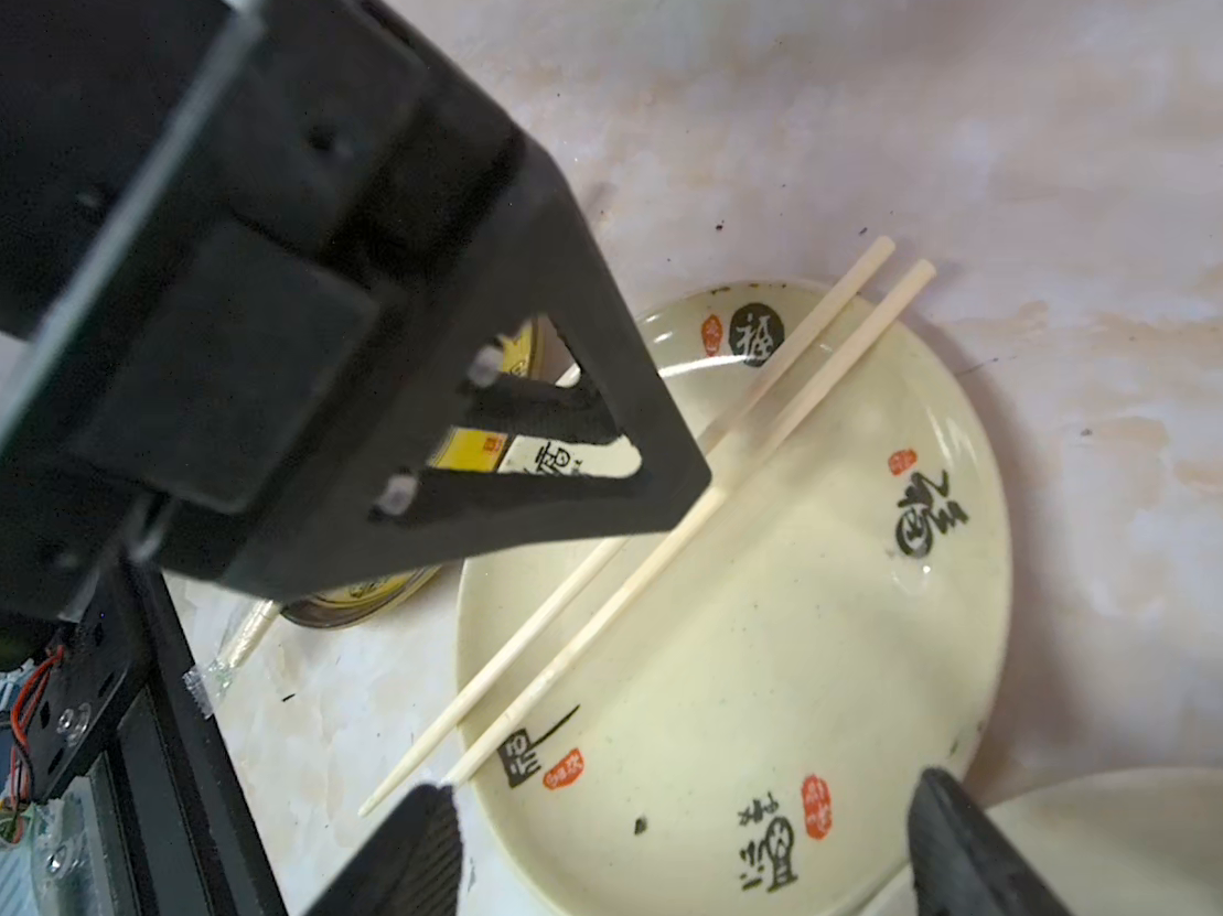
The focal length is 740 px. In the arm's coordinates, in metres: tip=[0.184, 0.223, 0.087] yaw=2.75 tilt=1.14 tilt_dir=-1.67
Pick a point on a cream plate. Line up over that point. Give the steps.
Cream plate: at (794, 679)
Going straight down, the gripper lands at: (853, 859)
Offset right in the picture ≈ -0.014 m
Offset up in the picture ≈ 0.034 m
Picture right, in the arm's axes = (cos(yaw), sin(yaw)) = (cos(2.75), sin(2.75)) = (-0.924, 0.382)
Picture up, in the arm's axes = (-sin(yaw), cos(yaw)) = (-0.382, -0.924)
Move = offset right * picture right + offset up * picture up = -0.014 * (-0.924, 0.382) + 0.034 * (-0.382, -0.924) = (0.000, -0.037) m
New position = tip + move = (0.184, 0.223) + (0.000, -0.037) = (0.184, 0.186) m
Length of the move = sqrt(0.000^2 + (-0.037)^2) = 0.037 m
Already lined up (within 0.02 m)? 0.037 >= 0.02, so no
